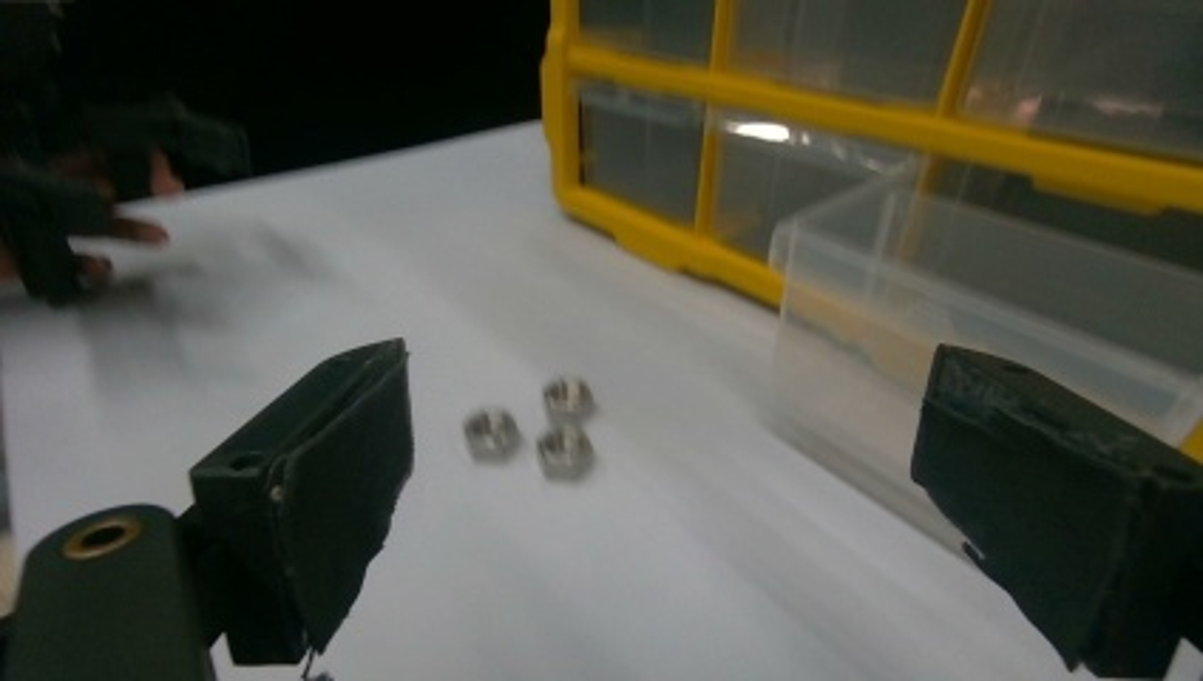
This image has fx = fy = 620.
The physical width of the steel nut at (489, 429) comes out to 21 millimeters.
